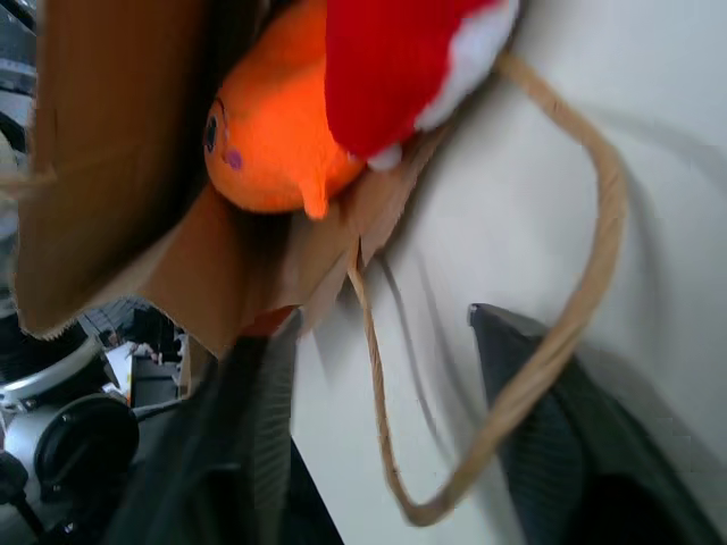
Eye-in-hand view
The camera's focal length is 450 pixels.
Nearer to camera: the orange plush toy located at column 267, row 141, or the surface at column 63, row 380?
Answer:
The orange plush toy located at column 267, row 141.
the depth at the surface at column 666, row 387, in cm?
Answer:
About 7.5 centimeters.
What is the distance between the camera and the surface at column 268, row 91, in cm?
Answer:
About 14.8 centimeters.
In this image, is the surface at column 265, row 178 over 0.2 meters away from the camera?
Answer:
No.
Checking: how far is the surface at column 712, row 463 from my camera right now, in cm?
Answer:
About 7.1 centimeters.
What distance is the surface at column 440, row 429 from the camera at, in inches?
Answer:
About 5.1 inches.
